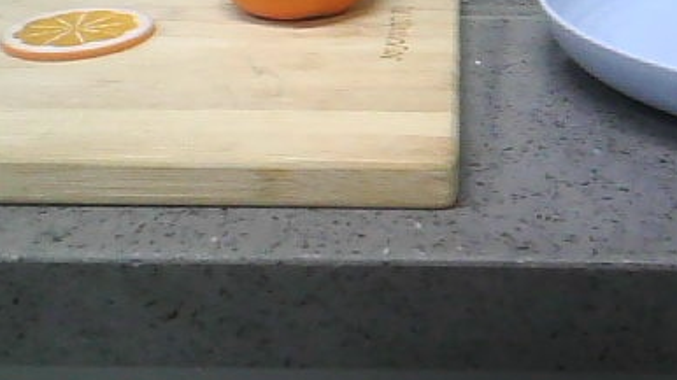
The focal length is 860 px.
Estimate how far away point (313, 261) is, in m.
0.24
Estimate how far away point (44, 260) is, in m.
0.25
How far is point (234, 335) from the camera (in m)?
0.25
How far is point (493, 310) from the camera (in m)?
0.25
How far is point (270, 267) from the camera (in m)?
0.24
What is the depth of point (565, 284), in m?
0.24
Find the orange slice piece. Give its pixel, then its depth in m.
(93, 32), 0.363 m
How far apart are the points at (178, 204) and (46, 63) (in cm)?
11.0
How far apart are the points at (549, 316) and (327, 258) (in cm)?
6.6
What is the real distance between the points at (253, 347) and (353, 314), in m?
0.03
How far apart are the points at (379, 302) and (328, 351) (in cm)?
2.3
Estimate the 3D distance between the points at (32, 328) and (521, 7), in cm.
31.3
